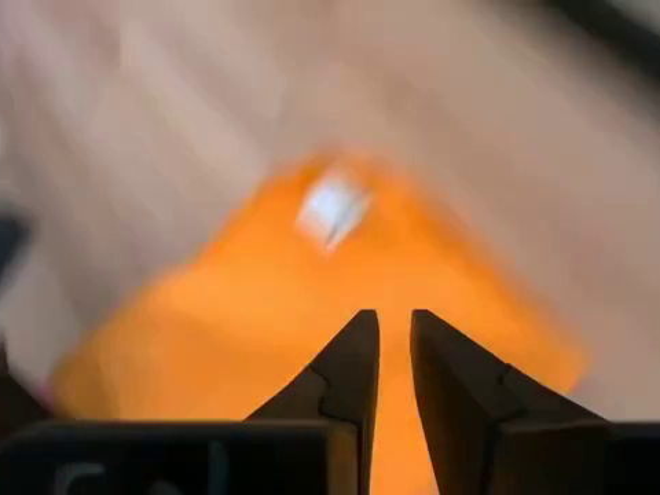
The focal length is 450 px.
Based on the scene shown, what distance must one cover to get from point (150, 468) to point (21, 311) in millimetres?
305

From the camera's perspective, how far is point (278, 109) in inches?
9.40

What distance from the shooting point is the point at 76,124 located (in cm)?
29.5

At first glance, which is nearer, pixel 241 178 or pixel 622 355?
pixel 622 355

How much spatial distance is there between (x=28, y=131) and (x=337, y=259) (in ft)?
0.806

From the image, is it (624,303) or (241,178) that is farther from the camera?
(241,178)

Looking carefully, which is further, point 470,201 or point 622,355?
point 470,201

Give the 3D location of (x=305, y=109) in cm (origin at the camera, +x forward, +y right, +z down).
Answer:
(23.2, -1.2, -7.2)

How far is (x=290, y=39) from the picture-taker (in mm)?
243

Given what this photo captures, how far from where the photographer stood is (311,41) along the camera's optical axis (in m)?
0.238

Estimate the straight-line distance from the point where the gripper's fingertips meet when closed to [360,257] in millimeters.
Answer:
99

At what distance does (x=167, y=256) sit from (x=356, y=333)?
18.7 centimetres

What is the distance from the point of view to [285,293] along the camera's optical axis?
0.699ft

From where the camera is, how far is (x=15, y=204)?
0.303 metres

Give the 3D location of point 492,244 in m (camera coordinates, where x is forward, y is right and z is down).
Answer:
(0.186, 0.070, -0.001)

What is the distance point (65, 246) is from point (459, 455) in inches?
10.98

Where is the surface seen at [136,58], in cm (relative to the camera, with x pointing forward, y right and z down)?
(28.5, -12.0, -11.8)

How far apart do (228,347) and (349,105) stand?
13.2cm

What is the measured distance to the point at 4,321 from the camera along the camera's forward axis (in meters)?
0.289

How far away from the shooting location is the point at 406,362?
0.187m

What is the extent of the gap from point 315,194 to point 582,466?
0.188m

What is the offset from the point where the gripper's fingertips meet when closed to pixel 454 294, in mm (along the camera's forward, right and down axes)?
(80, 36, 1)

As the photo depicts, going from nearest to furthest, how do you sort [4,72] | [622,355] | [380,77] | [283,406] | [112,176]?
1. [283,406]
2. [622,355]
3. [380,77]
4. [112,176]
5. [4,72]

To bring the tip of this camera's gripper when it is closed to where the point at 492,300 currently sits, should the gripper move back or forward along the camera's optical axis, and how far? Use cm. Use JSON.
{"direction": "forward", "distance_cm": 7.4}

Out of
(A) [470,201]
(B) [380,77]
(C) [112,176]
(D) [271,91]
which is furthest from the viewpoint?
(C) [112,176]

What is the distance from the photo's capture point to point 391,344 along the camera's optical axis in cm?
19.2

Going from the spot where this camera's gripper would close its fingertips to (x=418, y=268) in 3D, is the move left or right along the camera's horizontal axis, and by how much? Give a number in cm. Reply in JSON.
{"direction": "right", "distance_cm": 2.2}
